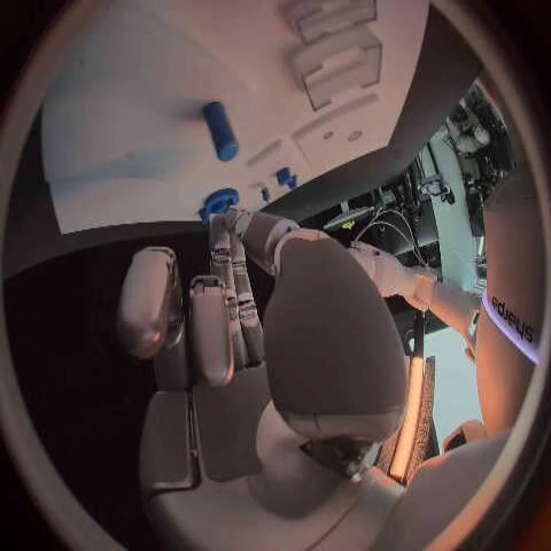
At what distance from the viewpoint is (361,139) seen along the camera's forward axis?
19.3 cm

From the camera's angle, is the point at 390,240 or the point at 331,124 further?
the point at 390,240

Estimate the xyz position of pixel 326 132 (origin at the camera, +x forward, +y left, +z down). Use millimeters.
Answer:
(165, -71, -150)

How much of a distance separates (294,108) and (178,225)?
0.290 metres

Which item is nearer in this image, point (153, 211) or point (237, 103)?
point (237, 103)

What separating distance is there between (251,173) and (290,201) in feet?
0.707

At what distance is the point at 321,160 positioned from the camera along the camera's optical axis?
0.771 feet

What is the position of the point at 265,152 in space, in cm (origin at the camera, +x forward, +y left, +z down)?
(17.9, 0.9, -12.8)

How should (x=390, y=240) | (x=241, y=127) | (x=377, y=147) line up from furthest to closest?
(x=390, y=240) → (x=377, y=147) → (x=241, y=127)

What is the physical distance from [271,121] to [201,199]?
0.497 feet

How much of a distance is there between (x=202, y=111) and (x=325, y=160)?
217 mm

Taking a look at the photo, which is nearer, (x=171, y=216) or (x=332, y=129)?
(x=332, y=129)

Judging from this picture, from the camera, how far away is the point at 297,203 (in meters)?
0.459

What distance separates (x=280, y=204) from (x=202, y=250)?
230 mm

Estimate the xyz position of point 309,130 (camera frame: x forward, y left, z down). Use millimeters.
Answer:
(158, -46, -143)

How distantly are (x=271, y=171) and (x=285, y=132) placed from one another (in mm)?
75

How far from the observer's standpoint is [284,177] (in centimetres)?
22.3

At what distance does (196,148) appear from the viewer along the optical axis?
0.130m

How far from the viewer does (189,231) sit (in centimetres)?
34.3

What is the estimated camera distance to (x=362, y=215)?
1.442m

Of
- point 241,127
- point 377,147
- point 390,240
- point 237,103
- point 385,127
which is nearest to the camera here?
point 237,103

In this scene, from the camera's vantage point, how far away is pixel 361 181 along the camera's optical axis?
427 mm

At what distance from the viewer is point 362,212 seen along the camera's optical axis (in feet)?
4.541
